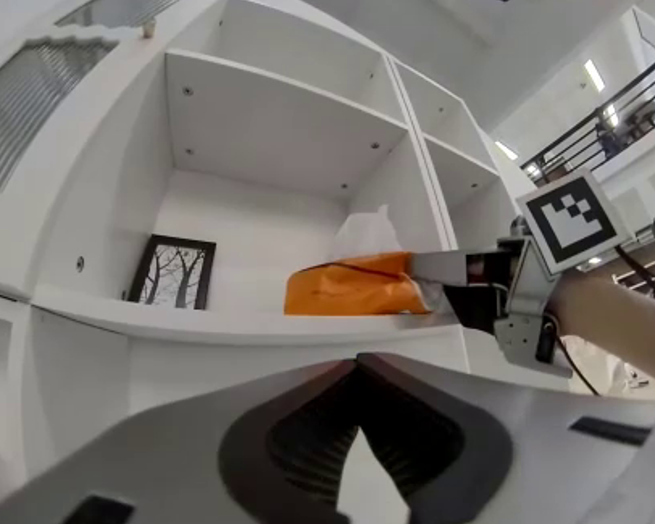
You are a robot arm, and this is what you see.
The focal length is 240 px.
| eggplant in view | false |
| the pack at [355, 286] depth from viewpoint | 242 mm |
